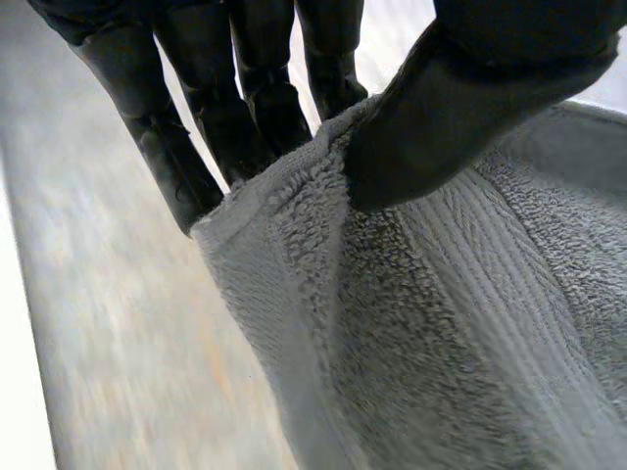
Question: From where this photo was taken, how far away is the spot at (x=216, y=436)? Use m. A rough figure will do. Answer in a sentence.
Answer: The depth of the spot at (x=216, y=436) is 0.47 metres.

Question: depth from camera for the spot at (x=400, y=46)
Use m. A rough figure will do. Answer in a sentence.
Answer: The spot at (x=400, y=46) is at a depth of 0.73 metres.

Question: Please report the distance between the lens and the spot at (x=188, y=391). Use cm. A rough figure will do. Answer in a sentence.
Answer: The spot at (x=188, y=391) is at a depth of 50 centimetres.

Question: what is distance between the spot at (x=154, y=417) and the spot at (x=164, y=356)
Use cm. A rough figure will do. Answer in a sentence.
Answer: The actual distance between the spot at (x=154, y=417) and the spot at (x=164, y=356) is close to 8 centimetres.

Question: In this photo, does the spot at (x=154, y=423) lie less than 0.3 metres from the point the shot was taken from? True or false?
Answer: False

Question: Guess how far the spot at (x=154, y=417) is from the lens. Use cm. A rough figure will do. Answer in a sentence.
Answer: The range from the camera to the spot at (x=154, y=417) is 49 centimetres.

